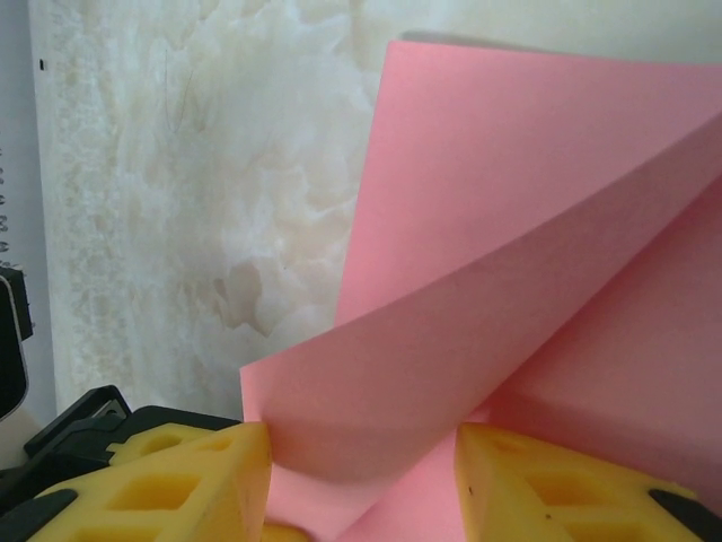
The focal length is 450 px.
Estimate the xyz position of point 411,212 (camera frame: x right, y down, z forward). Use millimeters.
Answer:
(12, -15, 106)

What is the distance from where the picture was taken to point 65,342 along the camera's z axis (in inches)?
18.21

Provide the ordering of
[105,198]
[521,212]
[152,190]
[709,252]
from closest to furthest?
[709,252] → [521,212] → [152,190] → [105,198]

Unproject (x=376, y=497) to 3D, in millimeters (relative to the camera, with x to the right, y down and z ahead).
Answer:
(3, 52, 104)

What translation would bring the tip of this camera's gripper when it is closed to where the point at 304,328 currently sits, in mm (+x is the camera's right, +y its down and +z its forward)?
(-19, -19, 49)

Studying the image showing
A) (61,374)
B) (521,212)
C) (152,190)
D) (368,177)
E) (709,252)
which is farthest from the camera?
(61,374)

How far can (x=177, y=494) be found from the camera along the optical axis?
71 millimetres

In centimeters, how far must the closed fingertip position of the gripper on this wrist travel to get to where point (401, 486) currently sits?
3.1

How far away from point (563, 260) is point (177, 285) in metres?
0.191

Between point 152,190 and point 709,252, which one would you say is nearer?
point 709,252

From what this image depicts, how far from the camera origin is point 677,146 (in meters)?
0.067

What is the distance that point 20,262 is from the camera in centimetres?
53.3

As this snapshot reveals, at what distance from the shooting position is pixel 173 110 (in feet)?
0.683

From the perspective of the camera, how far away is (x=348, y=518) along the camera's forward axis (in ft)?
0.364

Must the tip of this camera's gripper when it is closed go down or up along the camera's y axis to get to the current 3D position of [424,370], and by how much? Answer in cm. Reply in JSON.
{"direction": "up", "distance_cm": 1.7}

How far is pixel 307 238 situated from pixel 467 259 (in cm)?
5.9

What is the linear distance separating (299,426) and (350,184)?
64 mm

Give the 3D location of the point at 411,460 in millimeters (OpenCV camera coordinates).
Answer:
(11, 40, 95)

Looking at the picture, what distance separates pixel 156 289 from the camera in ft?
0.796

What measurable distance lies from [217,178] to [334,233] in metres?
0.077

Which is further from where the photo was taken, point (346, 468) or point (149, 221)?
point (149, 221)

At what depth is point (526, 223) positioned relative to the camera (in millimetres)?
85

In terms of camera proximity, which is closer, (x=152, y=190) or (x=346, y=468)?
(x=346, y=468)

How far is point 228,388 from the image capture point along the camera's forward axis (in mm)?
185

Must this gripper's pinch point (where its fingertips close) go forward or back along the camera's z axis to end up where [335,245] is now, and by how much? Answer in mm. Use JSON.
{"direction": "forward", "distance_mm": 35}

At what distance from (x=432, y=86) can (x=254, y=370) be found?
74mm

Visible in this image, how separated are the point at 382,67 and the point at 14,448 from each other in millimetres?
147
